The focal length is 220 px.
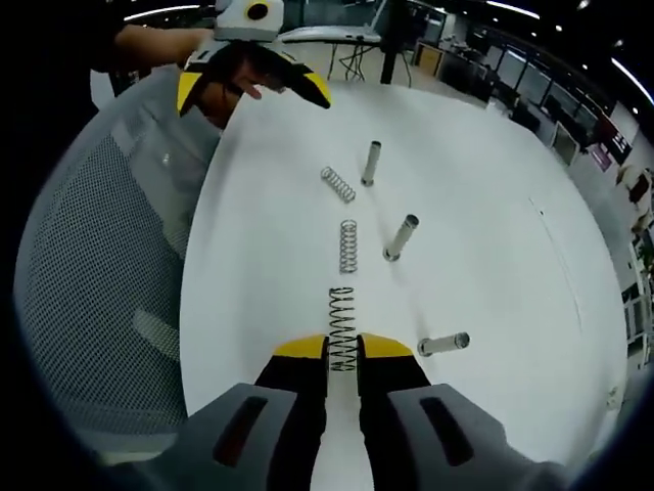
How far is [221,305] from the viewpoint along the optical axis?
16.8 cm

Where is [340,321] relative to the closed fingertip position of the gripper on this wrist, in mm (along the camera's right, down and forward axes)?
(0, 4, 46)

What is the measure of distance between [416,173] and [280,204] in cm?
18.9

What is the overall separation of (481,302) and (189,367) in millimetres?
293

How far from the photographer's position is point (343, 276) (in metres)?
0.194

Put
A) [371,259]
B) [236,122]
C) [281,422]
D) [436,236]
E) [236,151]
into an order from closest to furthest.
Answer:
[281,422] → [371,259] → [436,236] → [236,151] → [236,122]

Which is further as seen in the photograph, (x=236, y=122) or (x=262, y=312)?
(x=236, y=122)

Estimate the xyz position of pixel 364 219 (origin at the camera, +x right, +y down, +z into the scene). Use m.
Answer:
(0.030, -0.025, 0.228)

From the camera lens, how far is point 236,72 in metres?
0.186

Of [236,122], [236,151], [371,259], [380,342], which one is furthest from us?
[236,122]

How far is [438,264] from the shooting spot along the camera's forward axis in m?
0.208

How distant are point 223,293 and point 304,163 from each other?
187 millimetres

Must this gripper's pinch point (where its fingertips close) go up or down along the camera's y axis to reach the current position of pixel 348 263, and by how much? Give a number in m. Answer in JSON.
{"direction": "up", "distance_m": 0.043}

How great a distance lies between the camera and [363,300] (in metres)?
0.184

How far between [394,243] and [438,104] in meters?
0.533

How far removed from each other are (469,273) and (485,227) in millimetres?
86

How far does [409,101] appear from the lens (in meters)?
0.439

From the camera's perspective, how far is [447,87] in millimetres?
3138

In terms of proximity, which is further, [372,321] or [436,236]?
[436,236]

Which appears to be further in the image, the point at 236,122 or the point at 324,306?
the point at 236,122

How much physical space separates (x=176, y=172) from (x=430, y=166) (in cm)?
36.4

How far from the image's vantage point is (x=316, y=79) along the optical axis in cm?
18.3

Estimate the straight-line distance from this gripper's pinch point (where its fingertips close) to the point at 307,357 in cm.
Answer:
4.5

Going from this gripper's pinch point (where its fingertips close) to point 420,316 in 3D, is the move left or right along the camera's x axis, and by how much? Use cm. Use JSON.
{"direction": "right", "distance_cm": 7.3}

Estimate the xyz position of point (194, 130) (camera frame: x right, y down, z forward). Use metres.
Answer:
(-0.218, -0.174, 0.249)

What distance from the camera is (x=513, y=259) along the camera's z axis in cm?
22.0

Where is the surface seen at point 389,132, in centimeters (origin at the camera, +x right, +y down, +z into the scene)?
(9.3, -19.1, 33.3)
